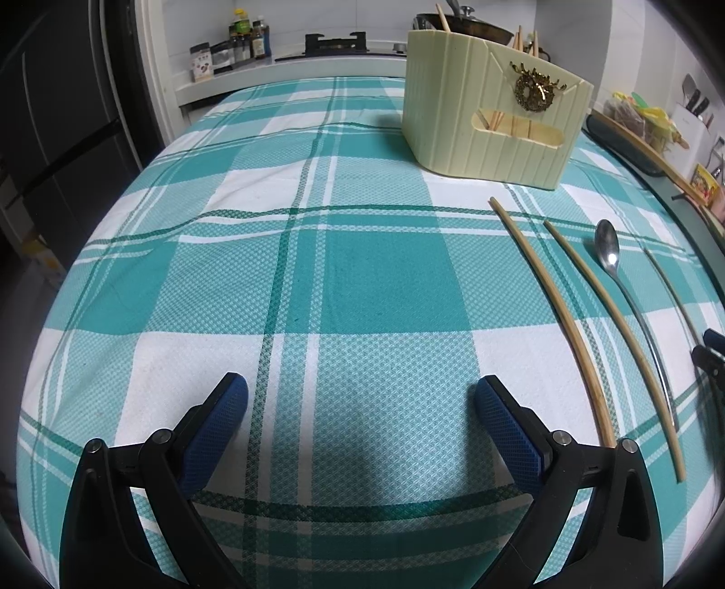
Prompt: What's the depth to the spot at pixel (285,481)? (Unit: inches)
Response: 3.4

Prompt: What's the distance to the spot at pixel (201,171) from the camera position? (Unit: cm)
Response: 23.0

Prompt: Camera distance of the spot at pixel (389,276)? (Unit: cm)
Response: 14.7

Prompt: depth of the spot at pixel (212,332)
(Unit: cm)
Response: 12.5

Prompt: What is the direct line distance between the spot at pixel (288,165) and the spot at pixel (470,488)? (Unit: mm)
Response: 259

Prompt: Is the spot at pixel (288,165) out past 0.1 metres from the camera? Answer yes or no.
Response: yes

